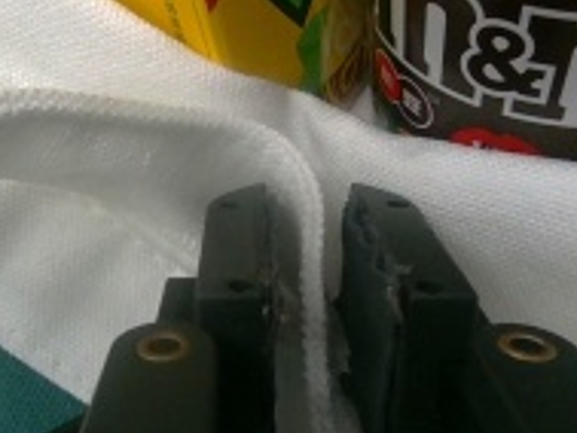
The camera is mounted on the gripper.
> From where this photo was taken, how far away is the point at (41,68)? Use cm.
10.0
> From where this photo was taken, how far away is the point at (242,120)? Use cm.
8.6
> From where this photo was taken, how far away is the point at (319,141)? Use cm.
10.0
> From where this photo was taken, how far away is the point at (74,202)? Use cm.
9.5
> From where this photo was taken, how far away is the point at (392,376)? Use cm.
7.2
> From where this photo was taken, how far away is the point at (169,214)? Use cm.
9.4
